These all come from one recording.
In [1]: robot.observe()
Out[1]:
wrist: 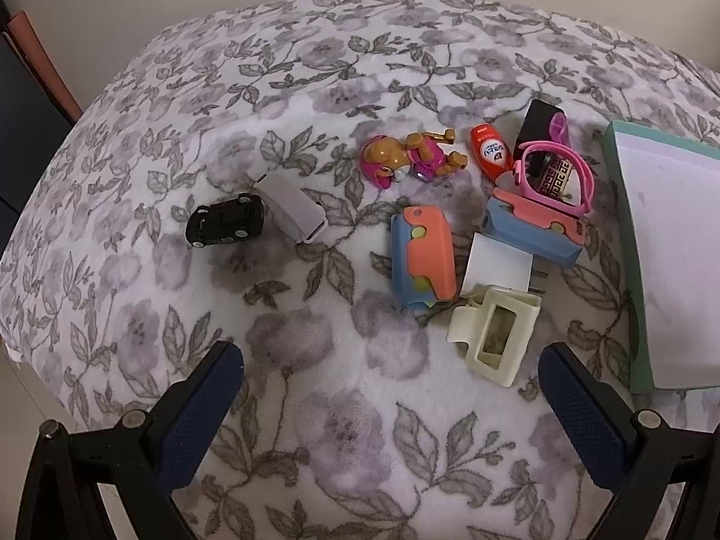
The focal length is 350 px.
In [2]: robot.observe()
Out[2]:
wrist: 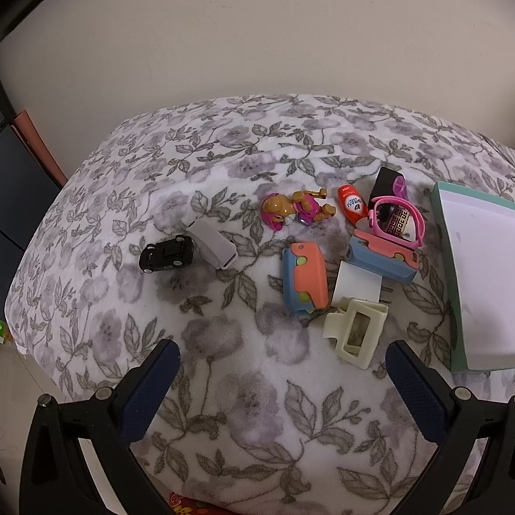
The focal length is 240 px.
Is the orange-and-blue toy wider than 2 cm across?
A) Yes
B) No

A

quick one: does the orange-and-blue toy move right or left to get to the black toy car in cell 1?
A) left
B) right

A

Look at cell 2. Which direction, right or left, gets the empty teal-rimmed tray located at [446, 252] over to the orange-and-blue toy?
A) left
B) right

A

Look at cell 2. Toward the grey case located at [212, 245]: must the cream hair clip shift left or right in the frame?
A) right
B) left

B

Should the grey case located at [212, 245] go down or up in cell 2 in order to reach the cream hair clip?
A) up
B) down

B

